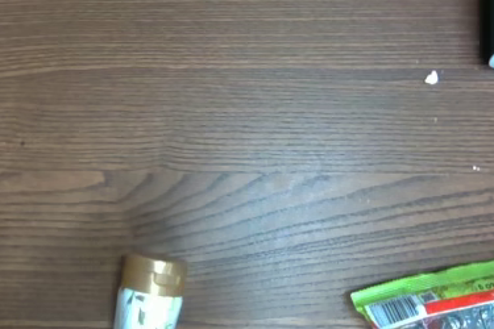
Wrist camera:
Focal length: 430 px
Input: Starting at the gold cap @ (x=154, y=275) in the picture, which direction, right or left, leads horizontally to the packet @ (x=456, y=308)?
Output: Right
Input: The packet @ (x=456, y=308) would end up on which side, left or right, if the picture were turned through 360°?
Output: Right
